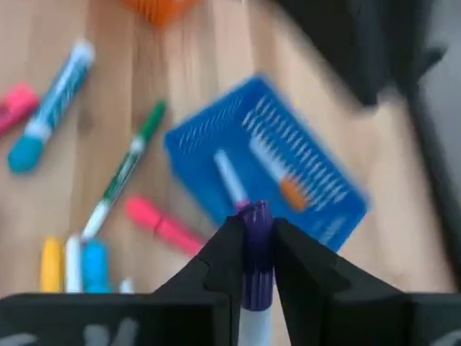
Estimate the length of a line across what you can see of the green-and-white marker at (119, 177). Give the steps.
Real size ≈ 13.4 cm
Opposite edges: (86, 238), (163, 101)
Size in pixels = √((163 − 86)² + (238 − 101)²) = 157 px
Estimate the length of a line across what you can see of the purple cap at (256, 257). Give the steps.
Real size ≈ 3.4 cm
Opposite edges: (254, 203), (259, 311)
Size in pixels = √((259 − 254)² + (311 − 203)²) = 108 px
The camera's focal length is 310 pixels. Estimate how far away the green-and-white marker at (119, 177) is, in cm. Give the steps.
Depth = focal length × real size / size in pixels = 310 × 13.4 / 157 = 26.5 cm
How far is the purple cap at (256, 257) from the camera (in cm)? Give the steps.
Depth = focal length × real size / size in pixels = 310 × 3.4 / 108 = 9.8 cm
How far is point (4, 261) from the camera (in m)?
0.211
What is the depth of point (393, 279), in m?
0.325
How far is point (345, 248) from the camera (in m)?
0.316
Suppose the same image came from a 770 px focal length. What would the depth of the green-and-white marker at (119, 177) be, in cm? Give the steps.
Depth = focal length × real size / size in pixels = 770 × 13.4 / 157 = 65.7 cm
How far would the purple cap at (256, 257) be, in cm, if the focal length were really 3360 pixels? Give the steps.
Depth = focal length × real size / size in pixels = 3360 × 3.4 / 108 = 105.8 cm
